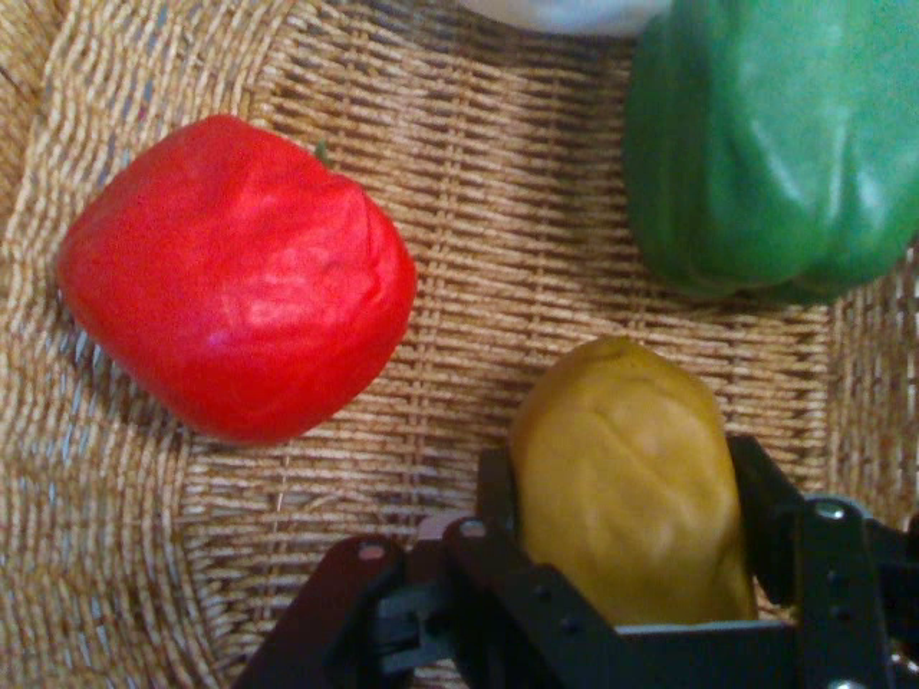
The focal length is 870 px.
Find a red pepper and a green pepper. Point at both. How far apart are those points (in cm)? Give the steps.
Red pepper: pixel (237, 280), depth ≈ 18.1 cm
Green pepper: pixel (776, 137), depth ≈ 19.7 cm
Difference across the image ≈ 12.2 cm
Depth difference = 19.7 - 18.1 = 1.6 cm
Straight-line distance = sqrt(difference across the image^2 + depth difference^2) = sqrt(12.2^2 + 1.6^2) = 12.3 cm
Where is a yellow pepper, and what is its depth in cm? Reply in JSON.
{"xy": [632, 483], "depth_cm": 15.8}
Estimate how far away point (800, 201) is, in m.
0.20
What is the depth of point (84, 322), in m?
0.19
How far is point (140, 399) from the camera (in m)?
0.23
